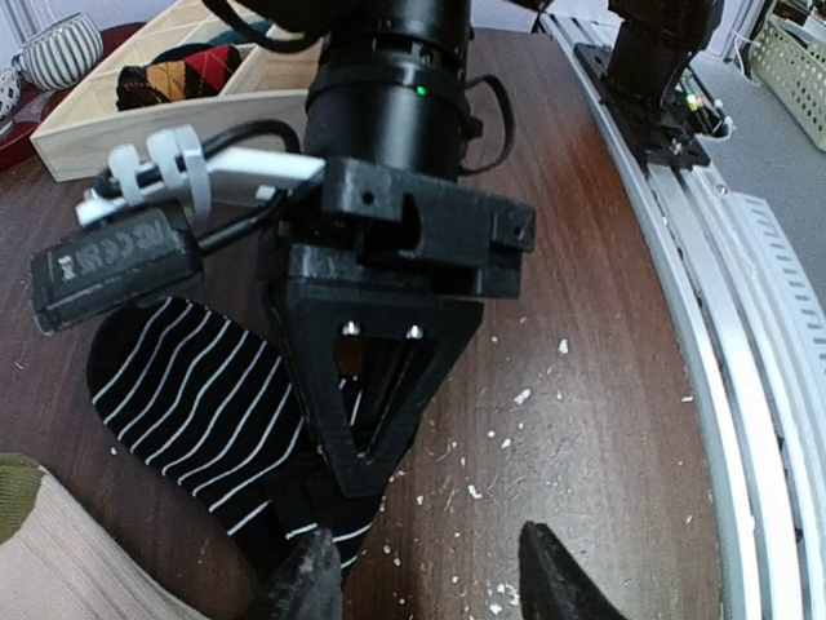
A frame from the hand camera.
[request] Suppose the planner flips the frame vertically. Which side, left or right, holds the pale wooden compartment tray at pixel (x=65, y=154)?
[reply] Left
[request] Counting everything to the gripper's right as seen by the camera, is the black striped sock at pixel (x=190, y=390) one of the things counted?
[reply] No
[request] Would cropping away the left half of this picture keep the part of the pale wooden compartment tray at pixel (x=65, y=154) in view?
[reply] No
